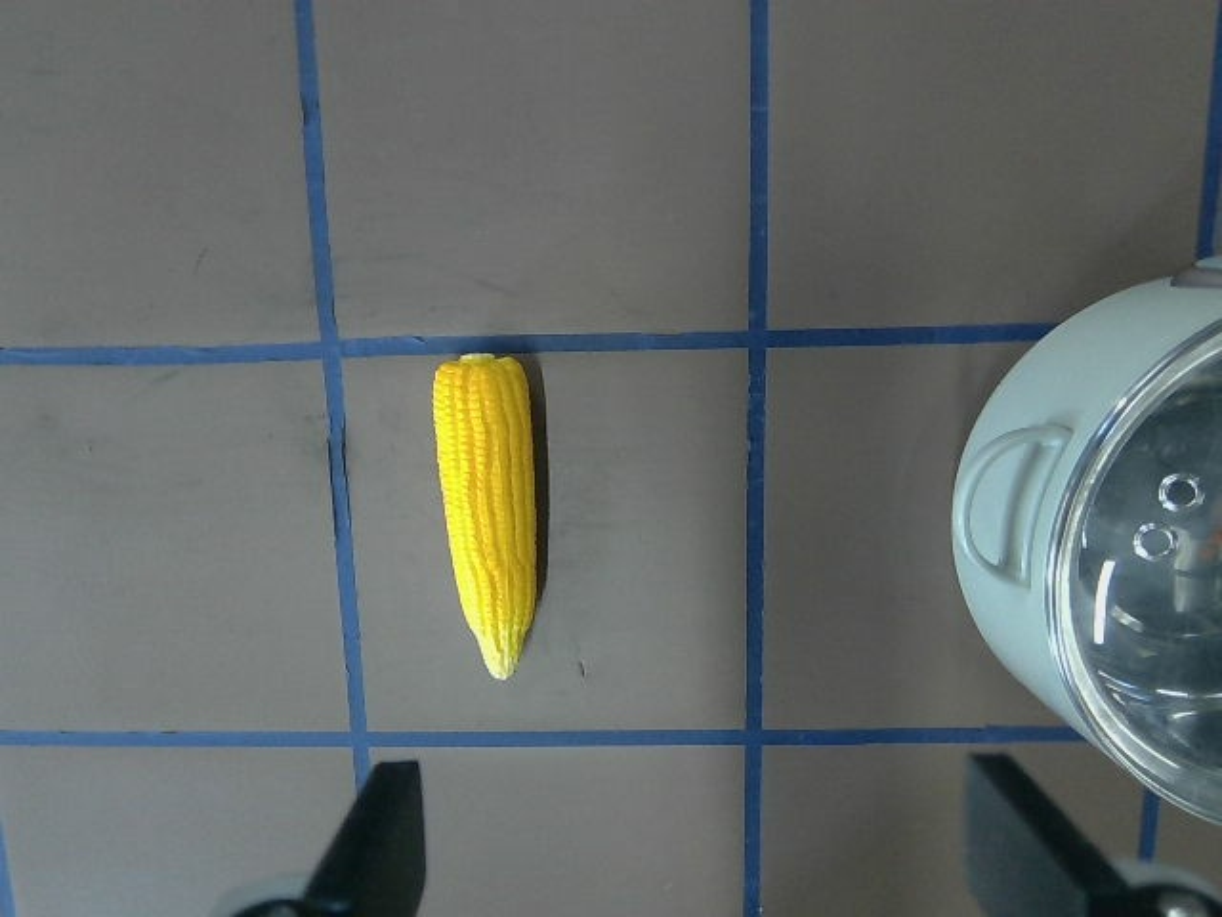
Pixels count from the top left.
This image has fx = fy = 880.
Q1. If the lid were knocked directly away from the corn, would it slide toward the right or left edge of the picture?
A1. Right

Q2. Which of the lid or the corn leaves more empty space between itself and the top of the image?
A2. The lid

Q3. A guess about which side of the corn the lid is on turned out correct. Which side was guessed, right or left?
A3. Right

